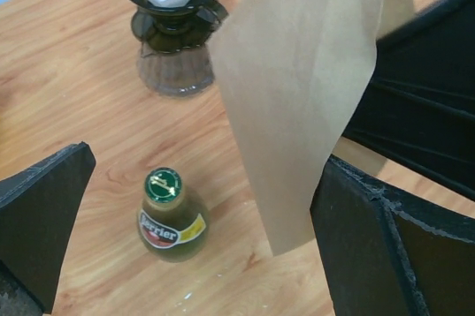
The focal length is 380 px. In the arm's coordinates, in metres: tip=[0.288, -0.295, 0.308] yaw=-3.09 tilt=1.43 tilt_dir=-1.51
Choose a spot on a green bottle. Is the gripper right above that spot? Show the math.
Green bottle: at (172, 214)
Going straight down, the gripper lands at: (200, 266)
Error right in the image ≈ -0.019 m
Error up in the image ≈ 0.015 m
Image right, in the arm's axes = (cos(yaw), sin(yaw)) = (cos(-3.09), sin(-3.09)) = (-0.999, -0.052)
Image up, in the arm's axes = (-sin(yaw), cos(yaw)) = (0.052, -0.999)
Move = error right × image right + error up × image up = -0.019 × (-0.999, -0.052) + 0.015 × (0.052, -0.999) = (0.020, -0.014) m
Target = tip + move = (0.288, -0.295) + (0.020, -0.014) = (0.308, -0.309) m
Distance to move = √(0.020² + (-0.014)²) = 0.024 m
Lined up (within 0.02 m)? 0.024 ≥ 0.02, so no
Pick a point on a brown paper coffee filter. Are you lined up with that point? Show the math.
Brown paper coffee filter: at (329, 0)
Going straight down, the gripper lands at: (200, 266)
Error right in the image ≈ 0.046 m
Error up in the image ≈ 0.035 m
Image right, in the arm's axes = (cos(yaw), sin(yaw)) = (cos(-3.09), sin(-3.09)) = (-0.999, -0.052)
Image up, in the arm's axes = (-sin(yaw), cos(yaw)) = (0.052, -0.999)
Move = error right × image right + error up × image up = 0.046 × (-0.999, -0.052) + 0.035 × (0.052, -0.999) = (-0.044, -0.037) m
Target = tip + move = (0.288, -0.295) + (-0.044, -0.037) = (0.244, -0.332) m
Distance to move = √((-0.044)² + (-0.037)²) = 0.057 m
Lined up (within 0.02 m)? 0.057 ≥ 0.02, so no
